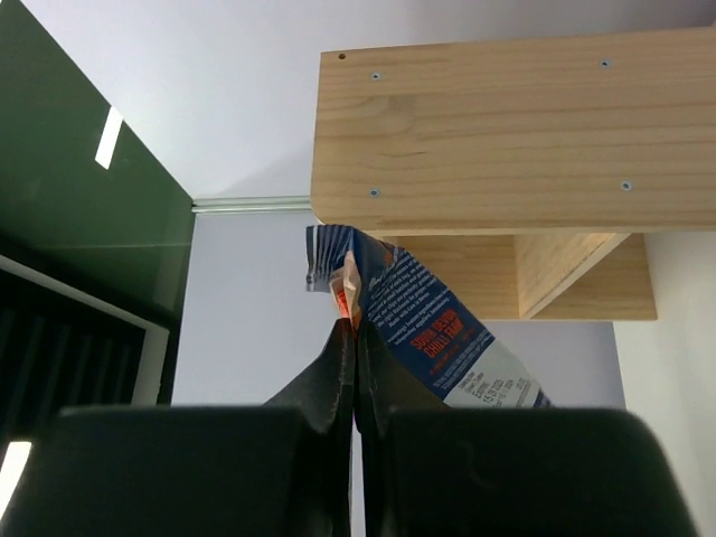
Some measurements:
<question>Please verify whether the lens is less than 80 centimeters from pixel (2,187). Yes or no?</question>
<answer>no</answer>
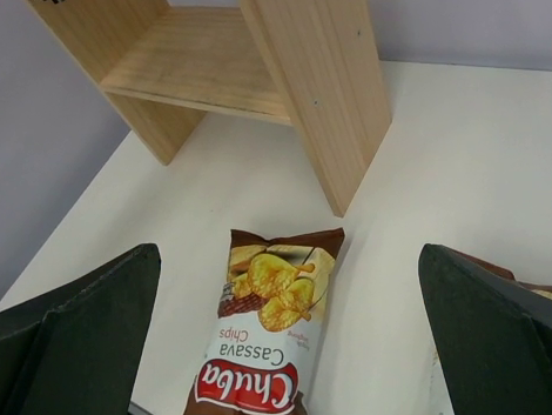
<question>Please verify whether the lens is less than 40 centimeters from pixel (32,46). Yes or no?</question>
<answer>no</answer>
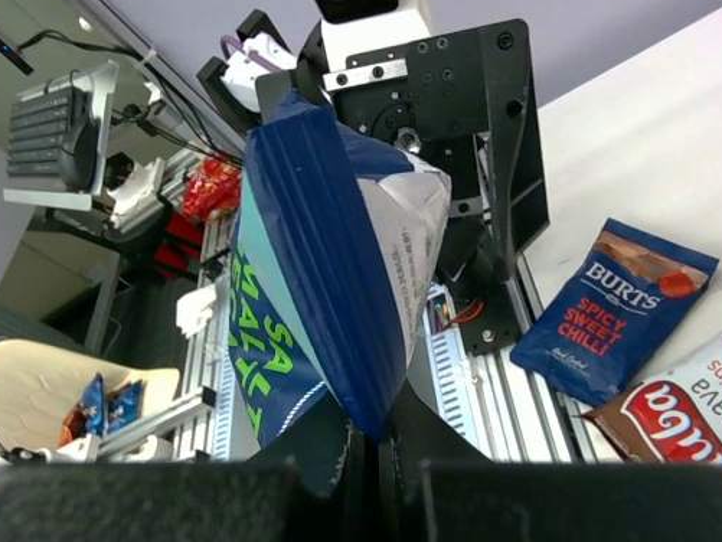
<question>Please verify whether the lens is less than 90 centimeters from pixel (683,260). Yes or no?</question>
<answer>yes</answer>
